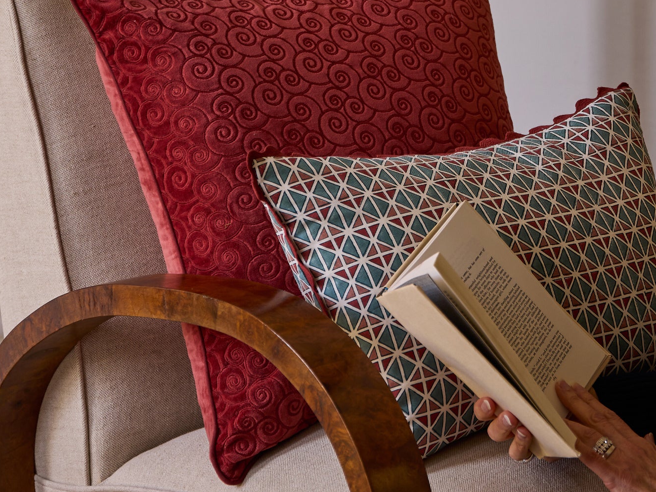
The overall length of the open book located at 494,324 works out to 19.0cm.
